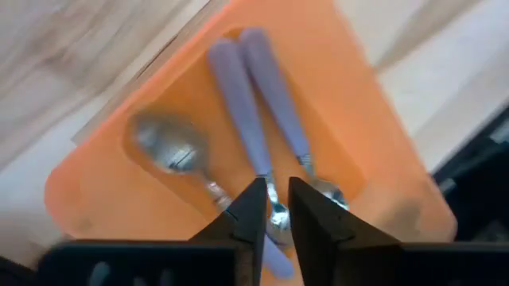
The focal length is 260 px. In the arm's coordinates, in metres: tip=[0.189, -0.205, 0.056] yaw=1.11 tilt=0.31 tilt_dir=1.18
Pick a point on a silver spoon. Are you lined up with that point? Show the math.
Silver spoon: pixel (169, 139)
Spot straight below the gripper: (247, 150)
Gap right in the image: about -0.045 m
Gap up in the image: about 0.011 m
Image right, in the arm's axes = (cos(yaw), sin(yaw)) = (cos(1.11), sin(1.11)) = (0.445, 0.896)
Image up, in the arm's axes = (-sin(yaw), cos(yaw)) = (-0.896, 0.445)
Move = gap right * image right + gap up * image up = -0.045 * (0.445, 0.896) + 0.011 * (-0.896, 0.445) = (-0.030, -0.035) m
Target = tip + move = (0.189, -0.205) + (-0.030, -0.035) = (0.159, -0.240) m
Distance to move = sqrt((-0.030)^2 + (-0.035)^2) = 0.046 m
Lined up (within 0.02 m)? 0.046 >= 0.02, so no
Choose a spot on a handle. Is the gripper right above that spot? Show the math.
Handle: pixel (255, 44)
Spot straight below the gripper: (247, 150)
Gap right in the image: about 0.007 m
Gap up in the image: about 0.060 m
Image right, in the arm's axes = (cos(yaw), sin(yaw)) = (cos(1.11), sin(1.11)) = (0.445, 0.896)
Image up, in the arm's axes = (-sin(yaw), cos(yaw)) = (-0.896, 0.445)
Move = gap right * image right + gap up * image up = 0.007 * (0.445, 0.896) + 0.060 * (-0.896, 0.445) = (-0.051, 0.033) m
Target = tip + move = (0.189, -0.205) + (-0.051, 0.033) = (0.138, -0.172) m
Distance to move = sqrt((-0.051)^2 + 0.033^2) = 0.061 m
Lined up (within 0.02 m)? 0.061 >= 0.02, so no
